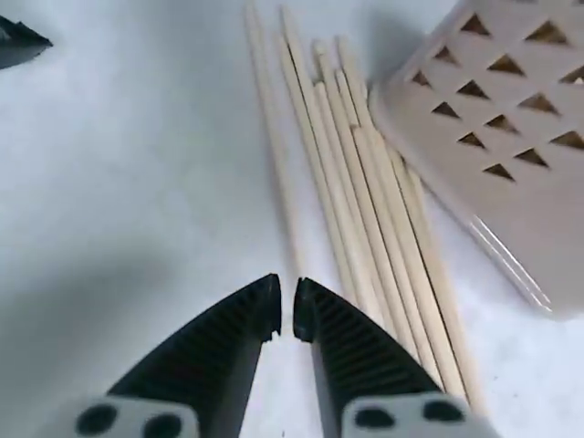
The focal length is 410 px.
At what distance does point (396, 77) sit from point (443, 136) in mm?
35

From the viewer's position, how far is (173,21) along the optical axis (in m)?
0.18

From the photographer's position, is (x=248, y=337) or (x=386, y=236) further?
(x=386, y=236)

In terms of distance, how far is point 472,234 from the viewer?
0.645 feet

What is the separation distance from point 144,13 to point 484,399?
0.756 ft

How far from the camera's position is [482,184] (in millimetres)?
168

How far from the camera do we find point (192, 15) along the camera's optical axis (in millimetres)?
186

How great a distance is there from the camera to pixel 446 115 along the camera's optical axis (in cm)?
16.0

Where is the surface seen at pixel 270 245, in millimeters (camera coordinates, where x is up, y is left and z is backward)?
(-11, 13, -178)

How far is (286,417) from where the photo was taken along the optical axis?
0.17 metres

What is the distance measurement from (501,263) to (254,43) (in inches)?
6.08

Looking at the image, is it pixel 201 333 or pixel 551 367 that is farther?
pixel 551 367

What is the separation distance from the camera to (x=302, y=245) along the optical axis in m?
0.18

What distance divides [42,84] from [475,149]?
17.4 centimetres

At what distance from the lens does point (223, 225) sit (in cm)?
17.5

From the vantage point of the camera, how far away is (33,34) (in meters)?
0.14

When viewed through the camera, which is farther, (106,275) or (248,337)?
(106,275)

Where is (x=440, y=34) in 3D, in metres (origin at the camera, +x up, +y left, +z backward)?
(0.065, -0.049, -0.144)

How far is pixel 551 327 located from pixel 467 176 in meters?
0.09

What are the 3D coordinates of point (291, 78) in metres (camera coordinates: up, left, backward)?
(0.065, 0.004, -0.192)
